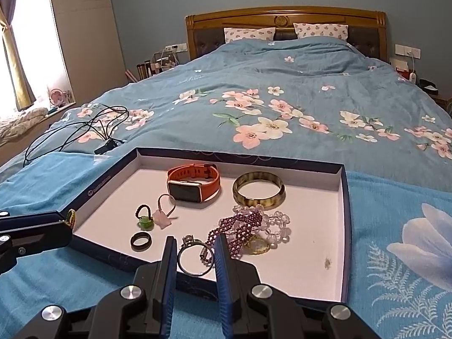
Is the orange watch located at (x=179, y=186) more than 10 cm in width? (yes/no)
No
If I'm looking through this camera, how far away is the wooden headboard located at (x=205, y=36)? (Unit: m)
2.130 m
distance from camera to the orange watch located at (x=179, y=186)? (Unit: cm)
30.2 cm
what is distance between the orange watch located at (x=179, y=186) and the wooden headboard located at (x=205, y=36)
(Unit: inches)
89.5 in
